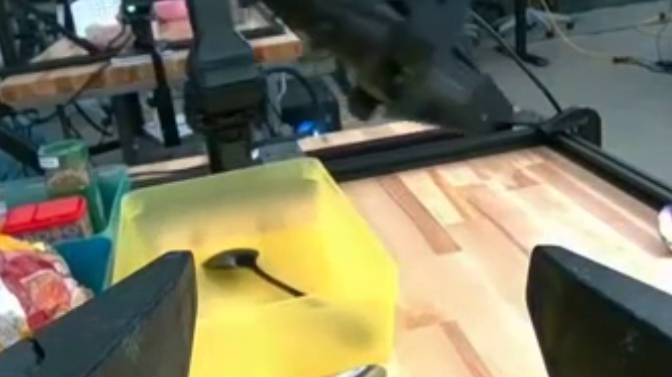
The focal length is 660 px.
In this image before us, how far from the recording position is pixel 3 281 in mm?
391

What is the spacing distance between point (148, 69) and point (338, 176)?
3.186 ft

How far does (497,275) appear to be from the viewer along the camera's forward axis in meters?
0.535

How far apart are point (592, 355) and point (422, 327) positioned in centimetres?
39.2

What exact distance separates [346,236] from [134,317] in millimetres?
461

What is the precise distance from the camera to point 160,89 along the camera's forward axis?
5.189 feet

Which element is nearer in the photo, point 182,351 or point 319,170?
point 182,351

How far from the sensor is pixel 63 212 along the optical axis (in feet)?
1.757

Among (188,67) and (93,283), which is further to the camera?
(188,67)

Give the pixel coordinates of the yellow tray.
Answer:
(350, 250)

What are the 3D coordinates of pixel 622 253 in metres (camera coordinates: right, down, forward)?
(0.232, 0.052, 0.546)

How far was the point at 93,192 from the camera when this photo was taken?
1.995 feet

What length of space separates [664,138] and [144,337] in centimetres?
359.4

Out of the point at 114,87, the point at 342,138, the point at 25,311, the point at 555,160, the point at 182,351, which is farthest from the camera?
the point at 114,87

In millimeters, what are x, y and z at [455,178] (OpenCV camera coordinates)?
(129, -11, 731)

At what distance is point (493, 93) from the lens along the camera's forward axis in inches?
17.70

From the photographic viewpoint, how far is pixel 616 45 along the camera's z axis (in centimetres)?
482.2

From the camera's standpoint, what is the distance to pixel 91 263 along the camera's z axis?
1.646 ft
